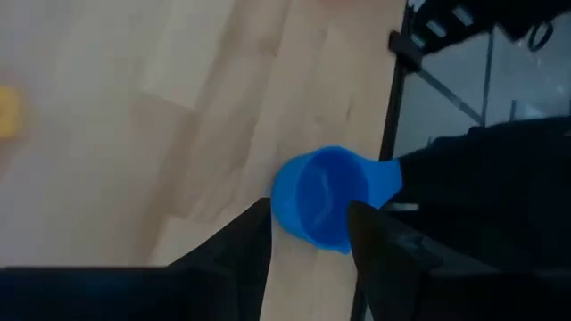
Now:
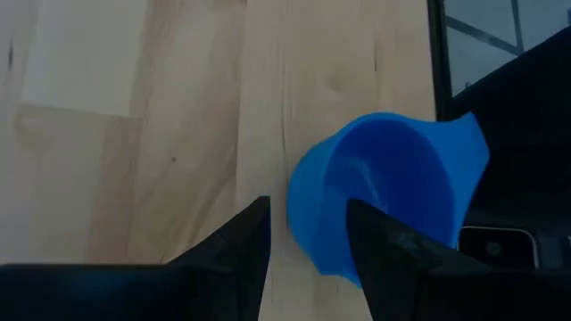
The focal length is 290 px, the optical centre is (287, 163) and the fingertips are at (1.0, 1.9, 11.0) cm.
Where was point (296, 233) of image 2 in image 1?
[280, 219]
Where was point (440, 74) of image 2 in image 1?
[389, 129]
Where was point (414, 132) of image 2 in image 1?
[356, 164]
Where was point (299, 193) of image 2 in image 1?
[280, 186]
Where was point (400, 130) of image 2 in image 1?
[347, 161]
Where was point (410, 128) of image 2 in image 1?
[355, 161]
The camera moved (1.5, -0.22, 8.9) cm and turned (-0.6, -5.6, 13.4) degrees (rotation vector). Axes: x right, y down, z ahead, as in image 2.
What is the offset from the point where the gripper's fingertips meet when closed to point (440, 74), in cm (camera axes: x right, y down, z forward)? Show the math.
In image 1: (389, 129)
Lens distortion: small
Corrected for the turn = (389, 129) rotated by (0.6, 5.6, -13.4) degrees = (410, 98)
Disparity in x = 410 - 440 = -30 px
Pixels from centre = 410 - 287 = 123 px
Depth = (focal length * move right - pixels from centre * move ahead) / disparity = (290 * 1.5 - 123 * 8.9) / (-30) = (435 - 1094.7) / (-30) = -659.7 / (-30) = 22.0 cm
Right of the camera = (x - centre x) * depth / focal length = (440 - 287) * 22.0 / 290 = 11.6 cm
Down from the camera = (y - centre y) * depth / focal length = (74 - 163) * 22.0 / 290 = -6.8 cm
From the fingertips = (right, down, depth) - fingertips = (11.6, -6.8, 22.0) - (1.0, 1.9, 11.0) = (10.6, -8.7, 11.0) cm
Would the fingertips close on that exact spot? no
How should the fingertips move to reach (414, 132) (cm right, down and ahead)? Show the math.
In image 1: (356, 164)
Lens distortion: small
Corrected for the turn = (356, 164) rotated by (0.6, 5.6, -13.4) degrees = (384, 141)
Disparity in x = 384 - 414 = -30 px
Pixels from centre = 384 - 287 = 97 px
Depth = (focal length * move right - pixels from centre * move ahead) / disparity = (290 * 1.5 - 97 * 8.9) / (-30) = (435 - 863.3) / (-30) = -428.3 / (-30) = 14.3 cm
Right of the camera = (x - centre x) * depth / focal length = (414 - 287) * 14.3 / 290 = 6.3 cm
Down from the camera = (y - centre y) * depth / focal length = (132 - 163) * 14.3 / 290 = -1.5 cm
From the fingertips = (right, down, depth) - fingertips = (6.3, -1.5, 14.3) - (1.0, 1.9, 11.0) = (5.3, -3.4, 3.3) cm
Would the fingertips close on that exact spot? no
